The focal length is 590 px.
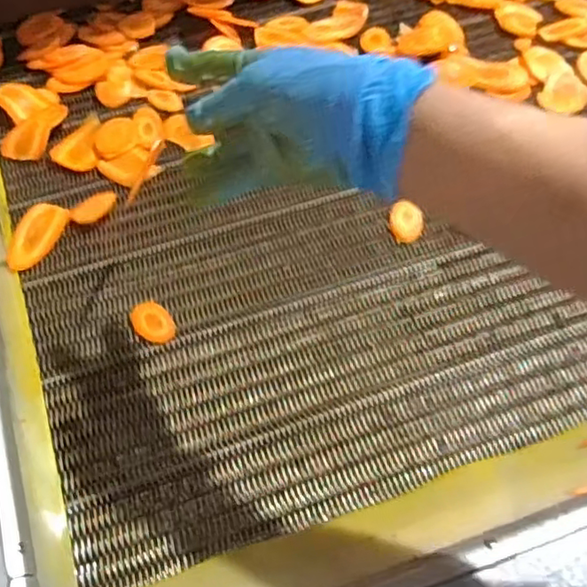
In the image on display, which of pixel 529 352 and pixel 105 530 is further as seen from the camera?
pixel 529 352

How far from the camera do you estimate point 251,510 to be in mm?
443

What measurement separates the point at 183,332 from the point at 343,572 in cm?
25.0

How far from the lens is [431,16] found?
0.87 meters

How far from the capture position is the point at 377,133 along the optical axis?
0.31 m

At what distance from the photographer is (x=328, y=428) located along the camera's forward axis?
49.2cm

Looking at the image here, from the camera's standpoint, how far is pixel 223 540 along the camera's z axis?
42.3 centimetres

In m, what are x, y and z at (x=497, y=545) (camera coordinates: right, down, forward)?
(0.133, 0.169, 0.392)

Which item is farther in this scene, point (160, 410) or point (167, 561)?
point (160, 410)

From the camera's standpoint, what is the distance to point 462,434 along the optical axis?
50.2 centimetres

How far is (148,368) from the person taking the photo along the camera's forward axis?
0.51 m

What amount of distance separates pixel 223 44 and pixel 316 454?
56.5 cm

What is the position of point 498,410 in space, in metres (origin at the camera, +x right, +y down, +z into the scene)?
(0.172, 0.104, 0.524)

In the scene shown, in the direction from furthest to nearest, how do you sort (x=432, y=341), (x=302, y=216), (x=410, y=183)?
(x=302, y=216) → (x=432, y=341) → (x=410, y=183)

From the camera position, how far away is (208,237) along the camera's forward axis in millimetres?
607

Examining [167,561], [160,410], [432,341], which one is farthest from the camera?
[432,341]

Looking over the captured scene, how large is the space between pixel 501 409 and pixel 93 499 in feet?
1.15

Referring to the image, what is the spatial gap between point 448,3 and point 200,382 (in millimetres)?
676

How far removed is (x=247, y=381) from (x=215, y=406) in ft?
0.12

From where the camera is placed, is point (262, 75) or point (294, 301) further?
point (294, 301)

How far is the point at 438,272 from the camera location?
2.004 feet

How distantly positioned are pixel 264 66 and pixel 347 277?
289 millimetres

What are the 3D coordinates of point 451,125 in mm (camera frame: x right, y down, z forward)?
(69, -74, 295)
